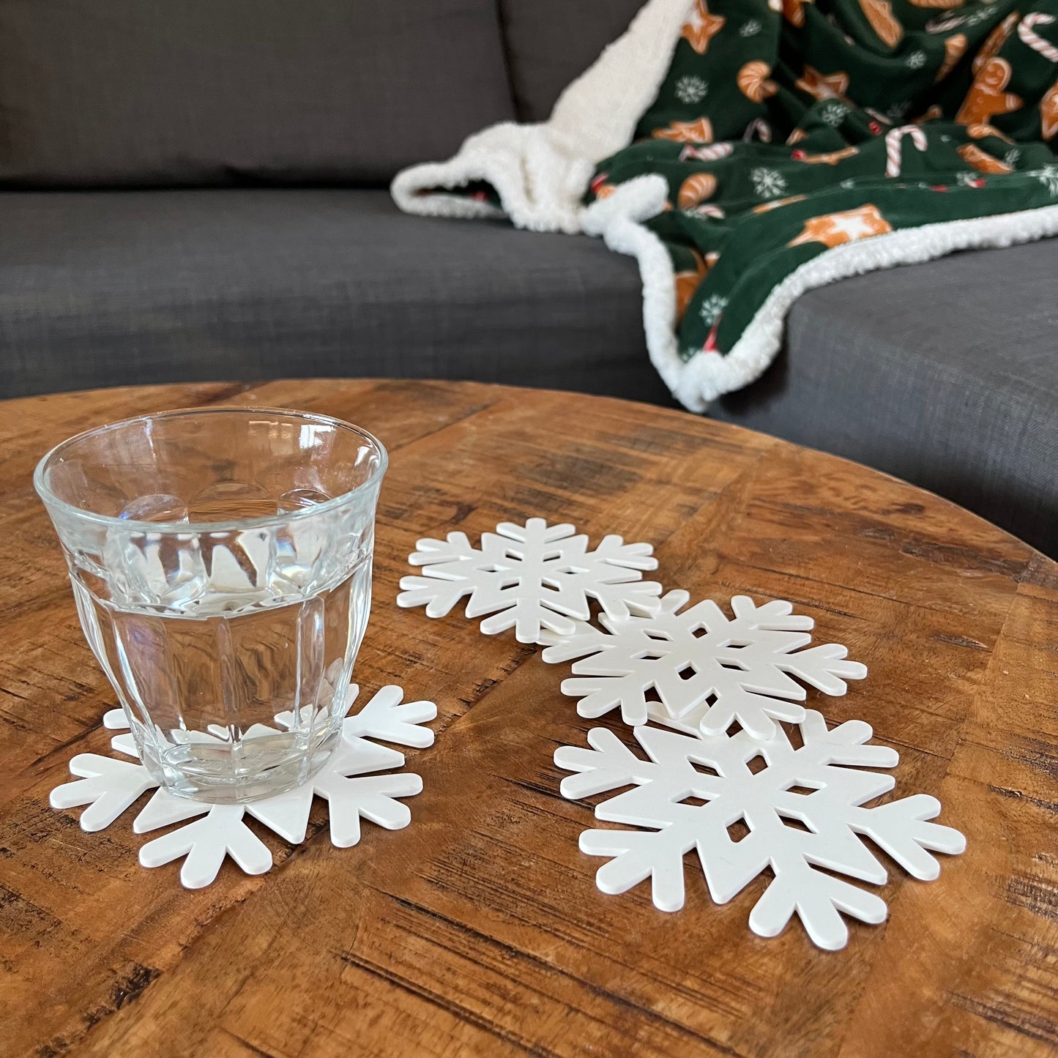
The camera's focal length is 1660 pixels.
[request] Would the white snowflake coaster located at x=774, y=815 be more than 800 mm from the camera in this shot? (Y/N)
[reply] N.
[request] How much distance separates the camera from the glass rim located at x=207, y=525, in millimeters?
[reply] 380 mm.
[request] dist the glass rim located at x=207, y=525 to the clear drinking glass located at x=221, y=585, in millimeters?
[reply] 23 mm.
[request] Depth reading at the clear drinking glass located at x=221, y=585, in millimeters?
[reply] 399 mm.
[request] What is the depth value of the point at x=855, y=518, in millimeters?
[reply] 583 mm.
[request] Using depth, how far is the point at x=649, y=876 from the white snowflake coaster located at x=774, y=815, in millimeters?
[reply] 37 mm.
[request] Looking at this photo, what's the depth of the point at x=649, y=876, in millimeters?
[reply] 391 mm.
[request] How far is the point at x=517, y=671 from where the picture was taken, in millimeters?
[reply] 476 mm.
